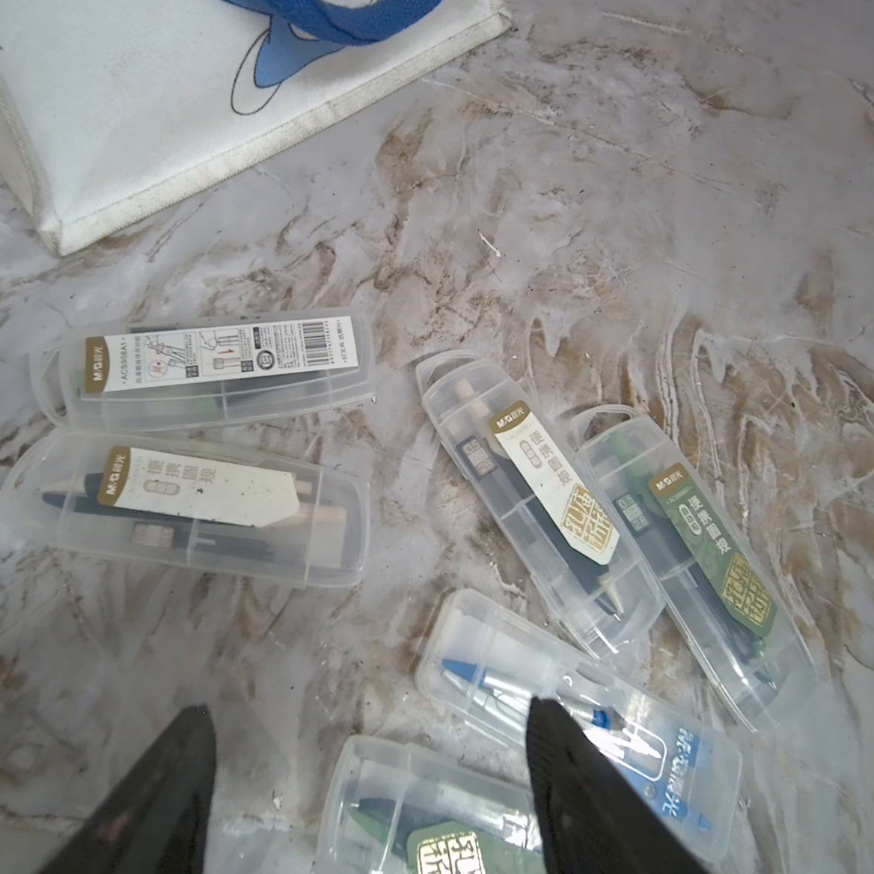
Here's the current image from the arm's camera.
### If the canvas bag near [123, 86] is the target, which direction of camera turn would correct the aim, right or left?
left

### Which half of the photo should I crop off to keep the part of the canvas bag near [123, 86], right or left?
right

